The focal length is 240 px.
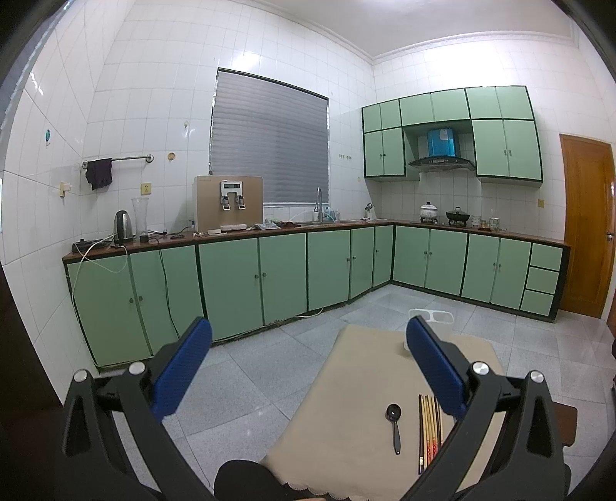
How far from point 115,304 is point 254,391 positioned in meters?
0.958

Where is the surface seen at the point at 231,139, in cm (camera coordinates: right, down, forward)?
(-70.3, -101.9, 187.6)

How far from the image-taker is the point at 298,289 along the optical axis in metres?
1.917

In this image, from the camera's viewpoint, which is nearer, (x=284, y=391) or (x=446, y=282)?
(x=284, y=391)

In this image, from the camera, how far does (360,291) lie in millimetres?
2443

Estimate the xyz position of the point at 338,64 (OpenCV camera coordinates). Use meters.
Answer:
(0.409, -2.663, 2.558)

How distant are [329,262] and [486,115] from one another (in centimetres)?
233.1

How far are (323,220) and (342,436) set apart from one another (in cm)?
236.6

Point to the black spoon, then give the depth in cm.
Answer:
[395, 424], 39.7 cm

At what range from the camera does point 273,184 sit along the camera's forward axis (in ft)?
7.381

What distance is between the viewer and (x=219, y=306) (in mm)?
1496

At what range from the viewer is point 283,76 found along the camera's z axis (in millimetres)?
2080

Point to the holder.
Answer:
(431,318)

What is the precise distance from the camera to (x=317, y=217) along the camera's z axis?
2551 millimetres

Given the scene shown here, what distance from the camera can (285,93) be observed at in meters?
2.143

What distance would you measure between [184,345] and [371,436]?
0.481 meters

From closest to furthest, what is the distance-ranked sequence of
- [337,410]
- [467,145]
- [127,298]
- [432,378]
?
[432,378] < [337,410] < [127,298] < [467,145]

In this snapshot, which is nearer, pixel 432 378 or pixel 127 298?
pixel 432 378

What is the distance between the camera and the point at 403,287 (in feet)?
8.980
